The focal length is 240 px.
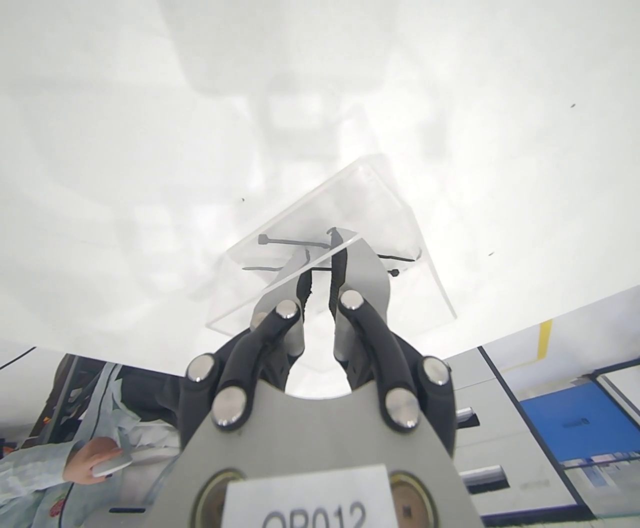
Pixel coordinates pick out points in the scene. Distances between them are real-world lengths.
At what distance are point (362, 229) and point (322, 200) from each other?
30mm

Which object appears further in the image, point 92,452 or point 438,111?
point 92,452

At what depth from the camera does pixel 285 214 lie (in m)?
0.114

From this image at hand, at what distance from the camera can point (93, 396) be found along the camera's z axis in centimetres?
68.7

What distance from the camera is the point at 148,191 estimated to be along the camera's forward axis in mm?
95

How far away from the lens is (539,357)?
98.29 inches

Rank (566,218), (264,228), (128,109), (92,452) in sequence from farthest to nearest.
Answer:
(92,452) → (566,218) → (264,228) → (128,109)

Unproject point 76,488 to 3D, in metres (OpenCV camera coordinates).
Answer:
(-0.682, 0.648, 0.599)

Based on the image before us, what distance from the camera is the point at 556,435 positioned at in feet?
8.848

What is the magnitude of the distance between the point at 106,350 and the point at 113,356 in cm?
1.0

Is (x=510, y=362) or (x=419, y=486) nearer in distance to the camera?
(x=419, y=486)

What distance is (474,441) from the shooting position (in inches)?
26.68

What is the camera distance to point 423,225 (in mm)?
134

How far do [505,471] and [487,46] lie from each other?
944mm

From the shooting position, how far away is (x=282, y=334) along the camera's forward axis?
7.2 cm

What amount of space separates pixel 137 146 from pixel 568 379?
470.3 cm

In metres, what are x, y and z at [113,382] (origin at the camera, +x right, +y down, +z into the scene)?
(-0.650, 0.402, 0.686)

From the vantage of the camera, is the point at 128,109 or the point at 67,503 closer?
the point at 128,109

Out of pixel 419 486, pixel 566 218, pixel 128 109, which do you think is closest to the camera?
pixel 419 486

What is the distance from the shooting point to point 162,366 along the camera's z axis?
0.654 feet

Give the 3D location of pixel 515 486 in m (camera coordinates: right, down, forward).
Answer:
(0.490, 0.597, 0.573)

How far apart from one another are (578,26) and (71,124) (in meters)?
0.181

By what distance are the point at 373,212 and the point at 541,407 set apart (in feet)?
14.904
